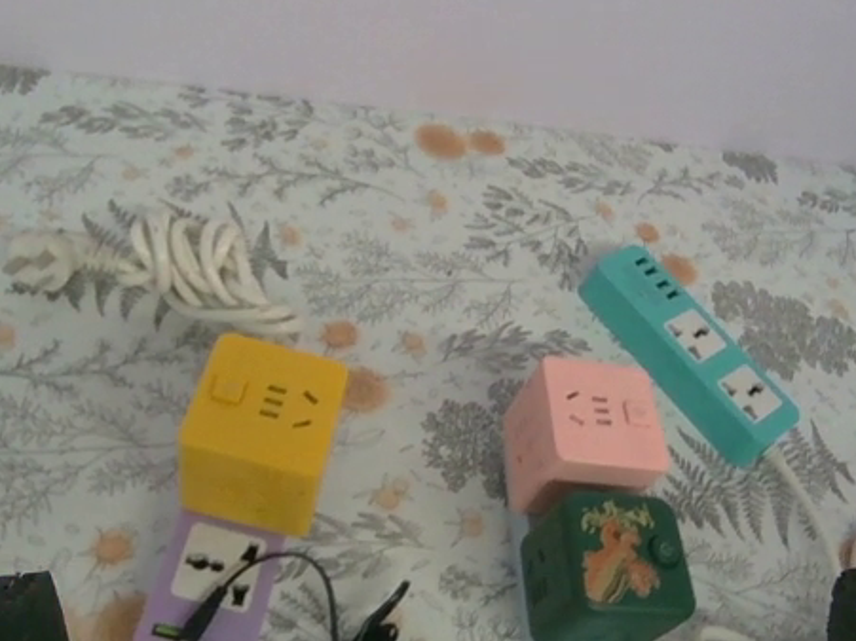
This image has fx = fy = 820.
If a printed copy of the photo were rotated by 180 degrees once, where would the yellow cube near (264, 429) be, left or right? right
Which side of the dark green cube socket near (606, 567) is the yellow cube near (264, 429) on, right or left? left
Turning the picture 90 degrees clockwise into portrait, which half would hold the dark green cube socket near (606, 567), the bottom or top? bottom
